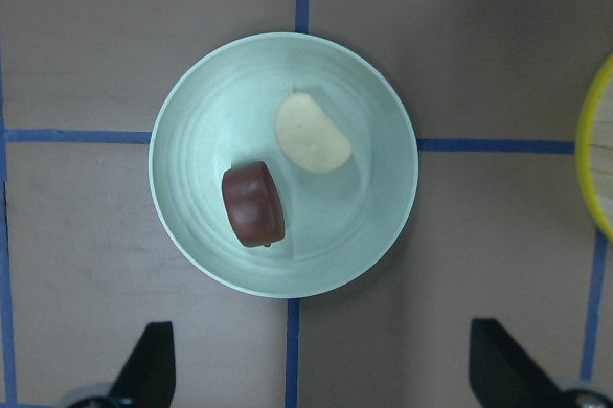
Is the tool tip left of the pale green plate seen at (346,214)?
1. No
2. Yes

2

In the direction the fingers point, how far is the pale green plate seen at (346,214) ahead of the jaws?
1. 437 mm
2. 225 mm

2

